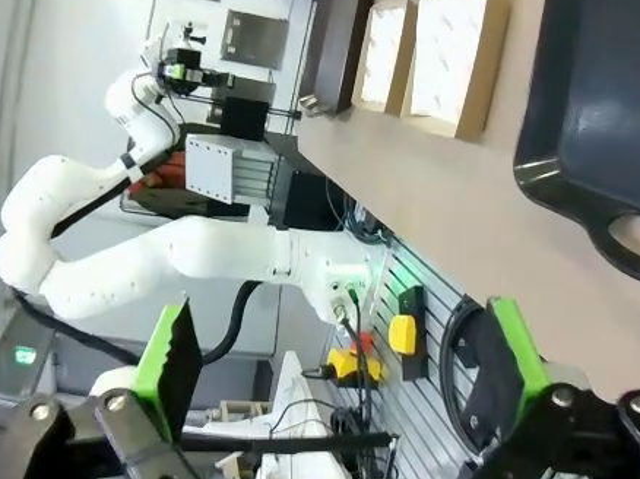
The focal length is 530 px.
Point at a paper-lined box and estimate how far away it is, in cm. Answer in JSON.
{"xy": [395, 18], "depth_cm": 66.4}
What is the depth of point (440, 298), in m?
0.786
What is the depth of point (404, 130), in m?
0.645
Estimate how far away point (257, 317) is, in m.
4.461
